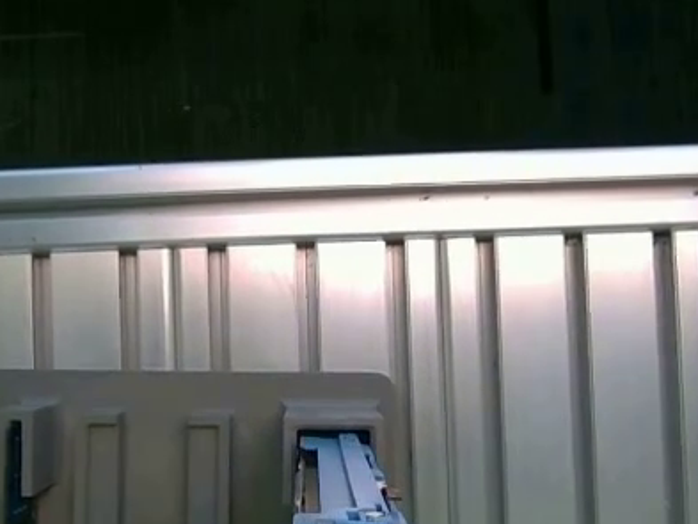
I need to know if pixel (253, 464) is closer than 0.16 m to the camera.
no
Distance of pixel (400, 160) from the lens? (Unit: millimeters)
The depth is 319 mm.
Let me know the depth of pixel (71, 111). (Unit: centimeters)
Around 111.6 cm.
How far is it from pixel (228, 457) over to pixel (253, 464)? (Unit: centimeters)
1.2 cm
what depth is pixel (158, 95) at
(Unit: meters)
1.126 m from the camera.
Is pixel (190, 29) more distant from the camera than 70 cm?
yes
